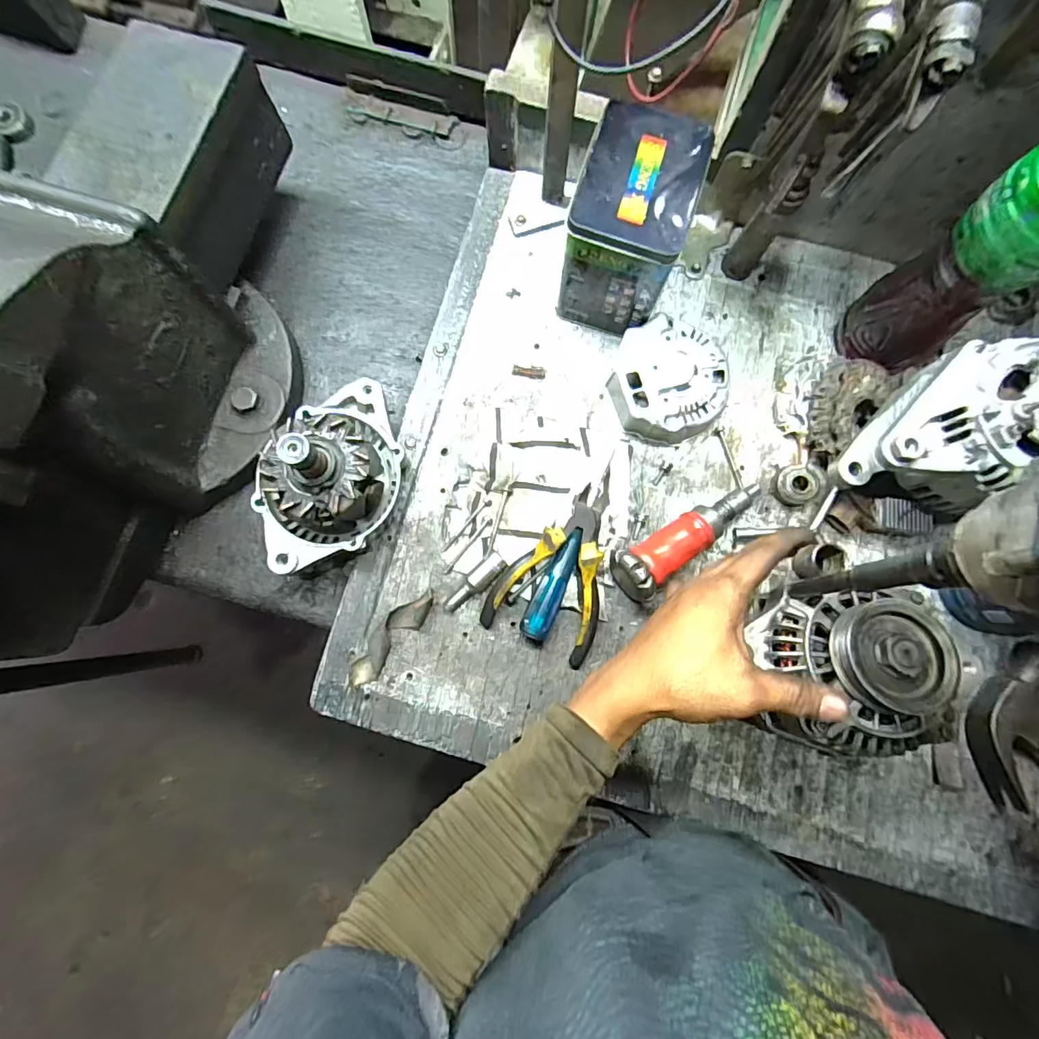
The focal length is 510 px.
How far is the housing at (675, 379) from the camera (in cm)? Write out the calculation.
Edges: (667, 315), (668, 445)
Actual size across the line of sight ≈ 12.2 cm
Apparent size = √((668 − 667)² + (445 − 315)²) = 130 px
Depth = focal length × actual size ÷ apparent size = 510 × 12.2 ÷ 130 = 47.9 cm
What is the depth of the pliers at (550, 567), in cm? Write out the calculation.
Edges: (590, 486), (522, 634)
Actual size across the line of sight ≈ 14.1 cm
Apparent size = √((590 − 522)² + (634 − 486)²) = 163 px
Depth = focal length × actual size ÷ apparent size = 510 × 14.1 ÷ 163 = 44.1 cm
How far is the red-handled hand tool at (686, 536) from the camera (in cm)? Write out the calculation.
Edges: (626, 596), (758, 483)
Actual size across the line of sight ≈ 15.3 cm
Apparent size = √((758 − 626)² + (596 − 483)²) = 174 px
Depth = focal length × actual size ÷ apparent size = 510 × 15.3 ÷ 174 = 44.8 cm
